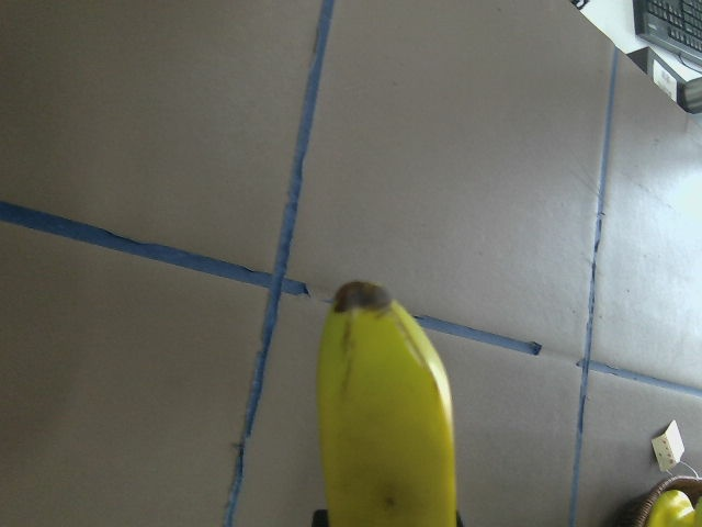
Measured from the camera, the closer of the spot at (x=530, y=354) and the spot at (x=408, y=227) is the spot at (x=408, y=227).
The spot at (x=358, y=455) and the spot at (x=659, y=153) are 735 mm apart.
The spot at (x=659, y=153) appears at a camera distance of 698 mm.
